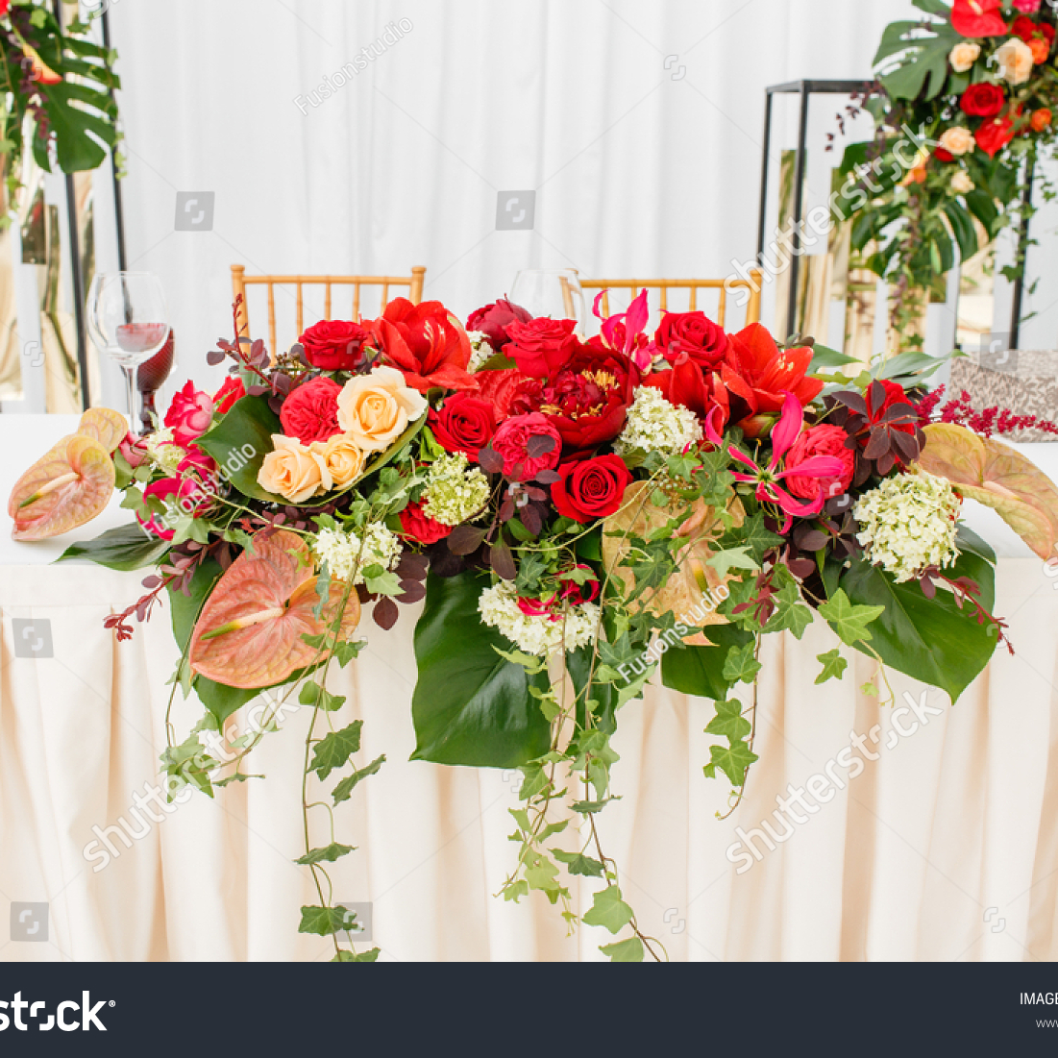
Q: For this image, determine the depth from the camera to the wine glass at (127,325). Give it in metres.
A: That's 1.80 m.
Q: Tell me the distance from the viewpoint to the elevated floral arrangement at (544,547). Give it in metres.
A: Close to 1.36 m.
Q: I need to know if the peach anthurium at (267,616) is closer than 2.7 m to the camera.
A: yep
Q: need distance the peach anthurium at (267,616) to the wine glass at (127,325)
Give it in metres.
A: Approximately 0.57 m.
